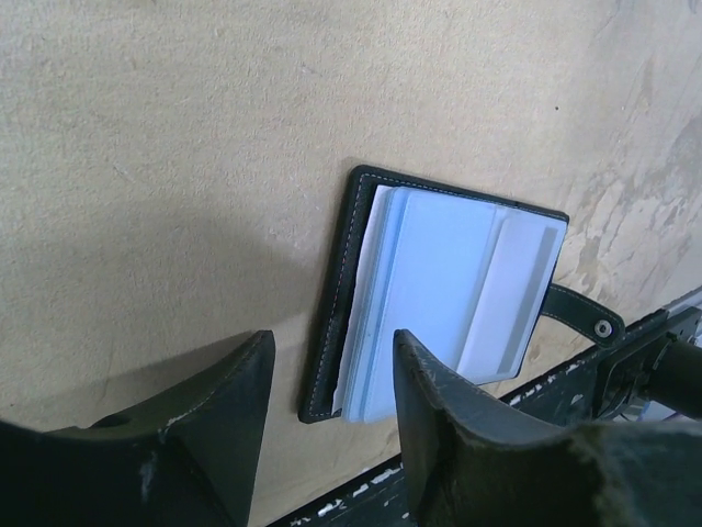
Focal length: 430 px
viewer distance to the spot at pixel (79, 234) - 4.3 inches.
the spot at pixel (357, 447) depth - 8.1 inches.
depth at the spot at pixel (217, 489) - 3.3 inches.
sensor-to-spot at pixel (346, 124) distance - 5.7 inches.
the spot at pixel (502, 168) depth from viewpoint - 7.9 inches.
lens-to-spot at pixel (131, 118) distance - 4.3 inches.
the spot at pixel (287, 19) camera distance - 4.8 inches.
